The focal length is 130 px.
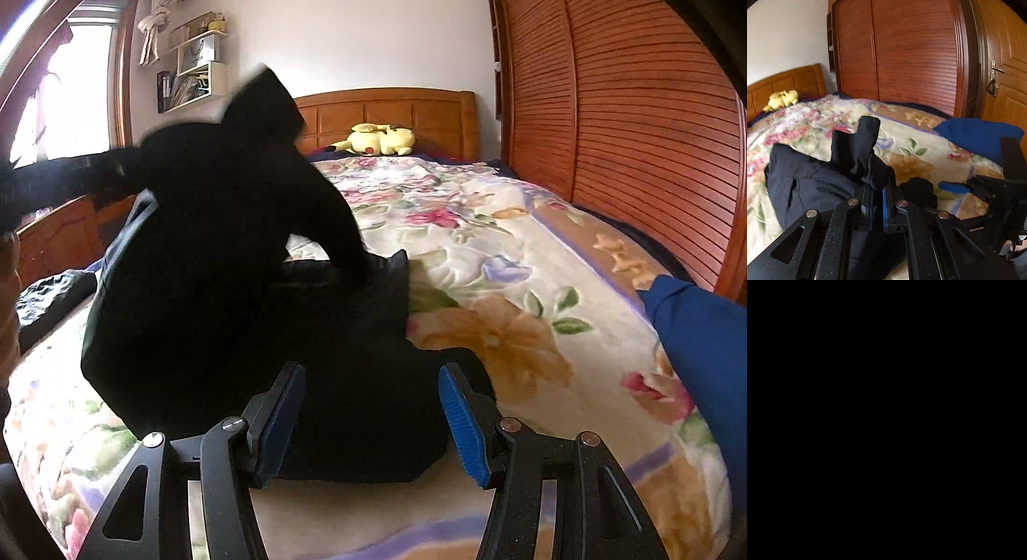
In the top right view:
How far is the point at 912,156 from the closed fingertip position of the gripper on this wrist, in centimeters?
31.6

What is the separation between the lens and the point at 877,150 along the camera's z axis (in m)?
0.473

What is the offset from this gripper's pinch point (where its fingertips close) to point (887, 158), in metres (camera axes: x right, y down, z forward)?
(0.010, 0.019, 0.305)

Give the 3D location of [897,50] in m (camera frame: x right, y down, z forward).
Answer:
(0.079, -0.623, 0.776)

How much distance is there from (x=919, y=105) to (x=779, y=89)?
1588 millimetres

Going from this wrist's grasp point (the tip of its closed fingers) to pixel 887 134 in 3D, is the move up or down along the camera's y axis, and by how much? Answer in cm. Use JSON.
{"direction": "up", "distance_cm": 6.2}

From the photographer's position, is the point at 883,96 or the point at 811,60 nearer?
the point at 883,96

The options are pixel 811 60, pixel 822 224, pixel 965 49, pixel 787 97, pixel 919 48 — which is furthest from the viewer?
pixel 811 60

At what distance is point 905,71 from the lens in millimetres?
817

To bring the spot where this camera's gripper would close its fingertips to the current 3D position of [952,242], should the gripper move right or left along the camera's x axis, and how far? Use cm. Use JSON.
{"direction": "right", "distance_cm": 4.1}

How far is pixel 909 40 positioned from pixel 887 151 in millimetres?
729

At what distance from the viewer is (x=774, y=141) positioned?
58.5 cm

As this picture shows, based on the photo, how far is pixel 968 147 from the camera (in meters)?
0.405

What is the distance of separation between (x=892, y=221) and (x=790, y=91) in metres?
1.666

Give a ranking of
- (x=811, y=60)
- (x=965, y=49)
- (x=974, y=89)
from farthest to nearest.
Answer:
(x=811, y=60)
(x=974, y=89)
(x=965, y=49)

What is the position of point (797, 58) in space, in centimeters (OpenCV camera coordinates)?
(-113.6, -108.4, 120.0)

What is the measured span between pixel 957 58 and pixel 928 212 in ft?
2.488

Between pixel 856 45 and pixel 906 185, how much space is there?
1293 millimetres

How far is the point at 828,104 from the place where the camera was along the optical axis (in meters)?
1.113

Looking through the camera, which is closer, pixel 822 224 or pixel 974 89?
pixel 822 224

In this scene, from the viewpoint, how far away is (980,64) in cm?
79.4

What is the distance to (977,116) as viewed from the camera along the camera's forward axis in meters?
1.009

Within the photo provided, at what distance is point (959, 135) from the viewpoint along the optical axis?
0.435 m

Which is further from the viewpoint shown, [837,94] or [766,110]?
[837,94]

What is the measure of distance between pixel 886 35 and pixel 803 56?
1.248 meters

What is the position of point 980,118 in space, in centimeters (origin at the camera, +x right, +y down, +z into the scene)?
(85.9, -20.5, 99.0)

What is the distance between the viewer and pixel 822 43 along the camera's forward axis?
4.419 feet
